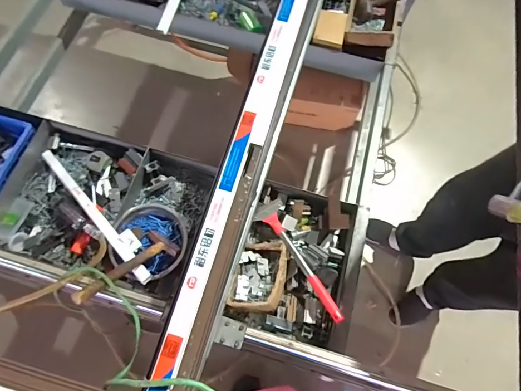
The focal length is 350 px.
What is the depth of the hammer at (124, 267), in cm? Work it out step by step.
Opposite edges: (71, 298), (175, 244)
Real size parallel to the image plane ≈ 27.7 cm
Size in the image = √((175 - 71)² + (298 - 244)²) = 117 px
Depth = focal length × real size / size in the image = 350 × 27.7 / 117 = 82.9 cm
